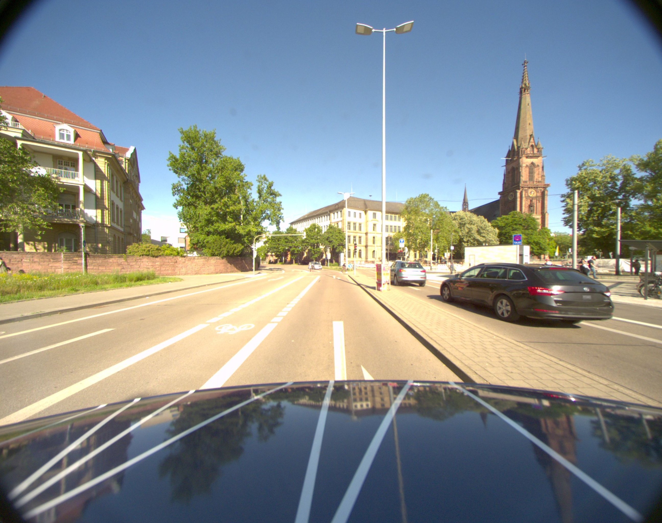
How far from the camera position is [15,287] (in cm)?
1049

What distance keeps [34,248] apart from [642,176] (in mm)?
90459

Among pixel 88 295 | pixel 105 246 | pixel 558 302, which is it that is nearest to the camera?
pixel 558 302

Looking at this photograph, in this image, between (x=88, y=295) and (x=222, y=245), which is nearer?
(x=88, y=295)

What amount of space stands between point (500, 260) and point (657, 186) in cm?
3991

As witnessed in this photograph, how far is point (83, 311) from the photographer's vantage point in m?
8.71

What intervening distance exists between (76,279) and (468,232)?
74591 millimetres

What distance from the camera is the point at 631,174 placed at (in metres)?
39.8

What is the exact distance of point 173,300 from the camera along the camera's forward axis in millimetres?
11209

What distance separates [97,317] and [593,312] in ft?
44.5

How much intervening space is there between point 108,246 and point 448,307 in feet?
131

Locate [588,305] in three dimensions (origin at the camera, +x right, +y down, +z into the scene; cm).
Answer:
(476, 77, 432)

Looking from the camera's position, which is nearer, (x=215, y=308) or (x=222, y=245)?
(x=215, y=308)

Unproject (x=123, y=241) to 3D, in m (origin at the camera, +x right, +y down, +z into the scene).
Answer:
(-34.62, -3.69, 38.52)

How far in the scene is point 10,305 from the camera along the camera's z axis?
8852 mm

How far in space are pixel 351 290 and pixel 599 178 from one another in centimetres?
5577

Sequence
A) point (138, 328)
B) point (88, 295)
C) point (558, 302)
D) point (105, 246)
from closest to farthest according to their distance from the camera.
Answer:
point (558, 302), point (138, 328), point (88, 295), point (105, 246)

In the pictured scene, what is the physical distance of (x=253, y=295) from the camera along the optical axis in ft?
40.6

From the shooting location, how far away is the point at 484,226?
63.0 m

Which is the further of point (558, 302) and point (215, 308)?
point (215, 308)

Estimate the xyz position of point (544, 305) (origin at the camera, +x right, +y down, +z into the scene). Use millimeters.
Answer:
(4402, 856, 4831)

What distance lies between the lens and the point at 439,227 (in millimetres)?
62043

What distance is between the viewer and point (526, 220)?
76.8 metres
